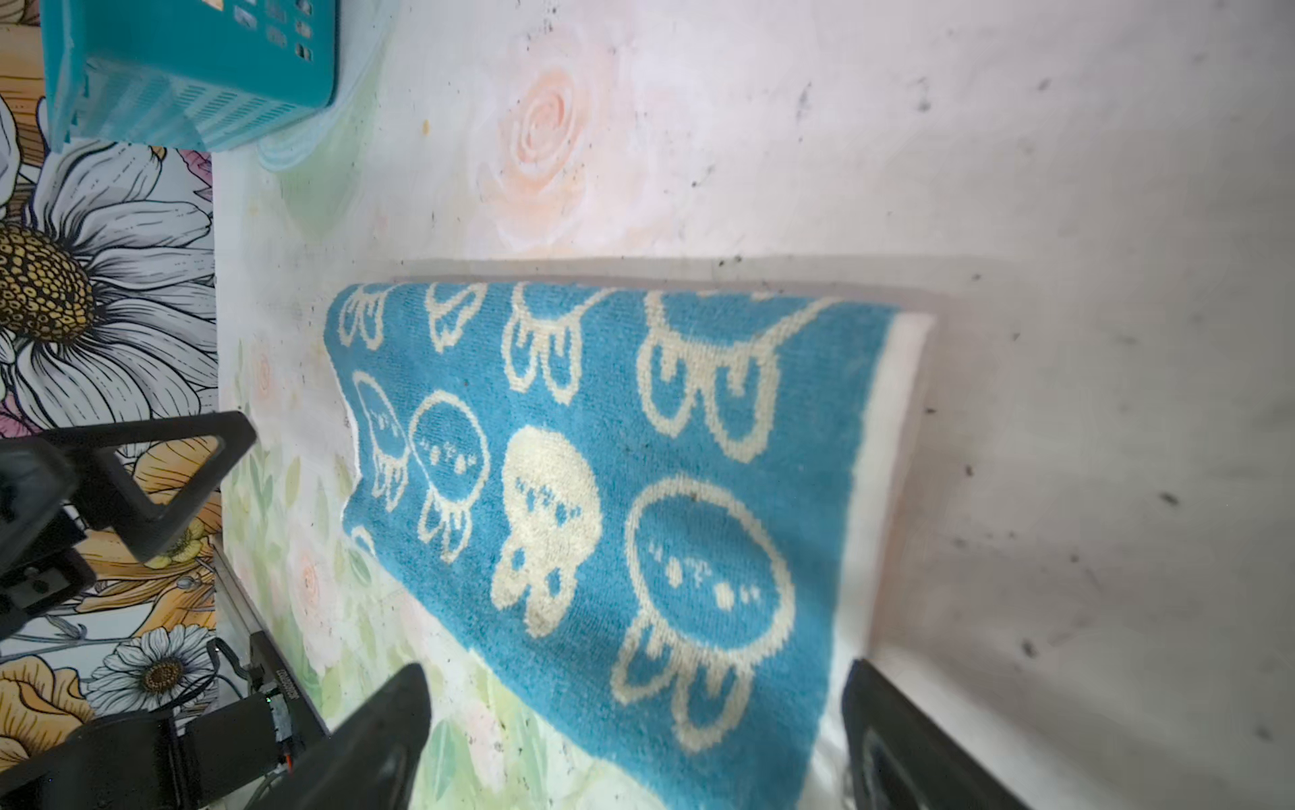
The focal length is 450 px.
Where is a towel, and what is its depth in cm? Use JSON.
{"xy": [627, 460], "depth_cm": 13.3}
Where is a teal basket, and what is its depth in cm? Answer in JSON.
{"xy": [186, 74], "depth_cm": 22.2}
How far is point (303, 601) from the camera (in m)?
0.377
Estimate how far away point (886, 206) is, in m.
0.102
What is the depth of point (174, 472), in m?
0.538
